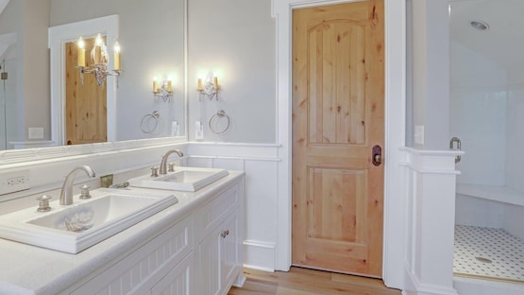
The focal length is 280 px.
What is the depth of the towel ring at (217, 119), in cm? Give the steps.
Endpoints: (219, 109), (219, 134)
Real size ~ 22.0 cm
Size in the image = 134 - 109 = 25 px
Depth = focal length * real size / size in the image = 280 * 22.0 / 25 = 246.4 cm
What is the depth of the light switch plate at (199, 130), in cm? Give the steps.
Endpoints: (199, 120), (199, 139)
Real size ~ 17.1 cm
Size in the image = 139 - 120 = 19 px
Depth = focal length * real size / size in the image = 280 * 17.1 / 19 = 252.0 cm
